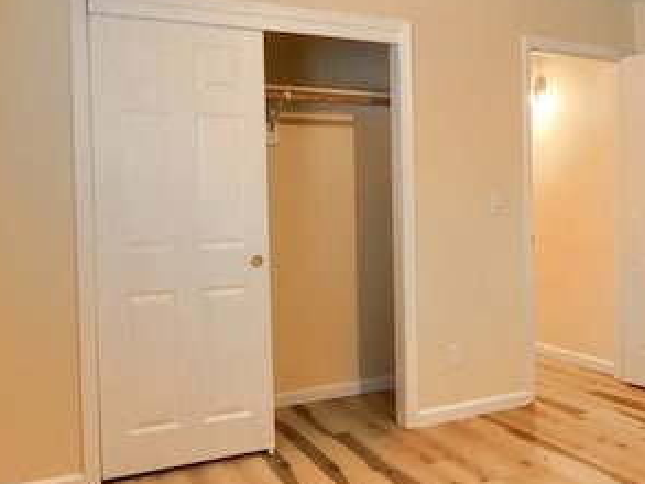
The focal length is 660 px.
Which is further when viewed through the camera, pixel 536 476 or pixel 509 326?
pixel 509 326

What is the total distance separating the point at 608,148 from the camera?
4141 millimetres

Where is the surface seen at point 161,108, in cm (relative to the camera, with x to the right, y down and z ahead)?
(-69, -59, 300)

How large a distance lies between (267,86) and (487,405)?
218 cm

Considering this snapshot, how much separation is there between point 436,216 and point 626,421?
1.50 meters

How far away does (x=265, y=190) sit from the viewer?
3.18m

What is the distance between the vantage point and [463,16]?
3527mm

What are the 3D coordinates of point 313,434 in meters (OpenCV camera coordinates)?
(-0.03, 1.00, 3.47)

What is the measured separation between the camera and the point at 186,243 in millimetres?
3059

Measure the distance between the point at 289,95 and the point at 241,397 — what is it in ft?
5.56

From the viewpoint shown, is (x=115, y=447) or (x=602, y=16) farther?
(x=602, y=16)

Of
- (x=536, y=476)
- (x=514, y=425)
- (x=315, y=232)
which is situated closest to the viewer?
(x=536, y=476)

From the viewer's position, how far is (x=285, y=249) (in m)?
4.00

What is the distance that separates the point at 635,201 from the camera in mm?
3882

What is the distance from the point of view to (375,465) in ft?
9.88

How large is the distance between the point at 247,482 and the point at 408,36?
2300 millimetres

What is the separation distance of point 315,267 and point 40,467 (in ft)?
5.95

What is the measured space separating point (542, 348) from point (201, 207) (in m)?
3.01

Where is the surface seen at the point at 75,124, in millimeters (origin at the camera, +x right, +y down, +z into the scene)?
(-1001, -490, 2858)

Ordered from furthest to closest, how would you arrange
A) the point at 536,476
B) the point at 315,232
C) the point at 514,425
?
1. the point at 315,232
2. the point at 514,425
3. the point at 536,476

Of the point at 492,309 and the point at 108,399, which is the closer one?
the point at 108,399

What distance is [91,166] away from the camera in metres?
2.88

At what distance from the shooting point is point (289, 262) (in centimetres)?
401
